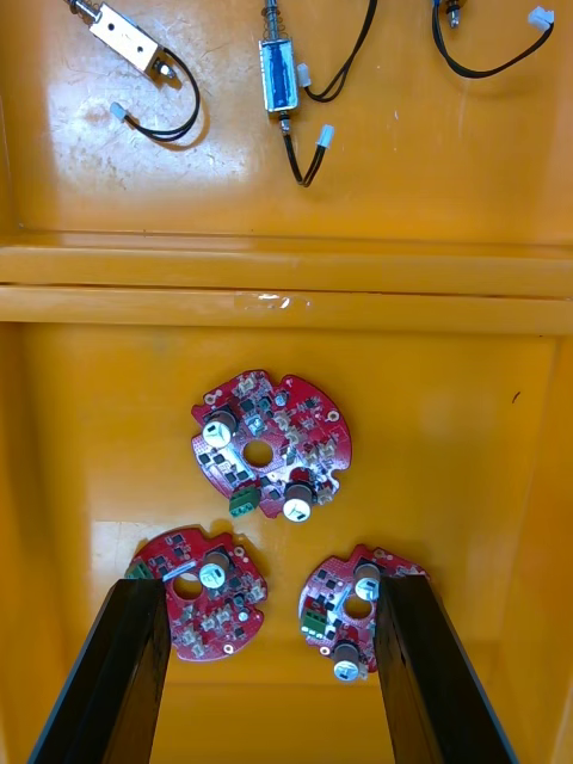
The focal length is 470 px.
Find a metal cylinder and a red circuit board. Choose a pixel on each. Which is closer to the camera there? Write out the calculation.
Metal cylinder: at (346, 661), depth ≈ 29.6 cm
Red circuit board: at (309, 436), depth ≈ 26.1 cm
Compare the depths: 26.1 < 29.6
Answer: red circuit board
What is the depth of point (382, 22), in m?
0.218
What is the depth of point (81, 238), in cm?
23.2
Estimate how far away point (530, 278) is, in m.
0.187
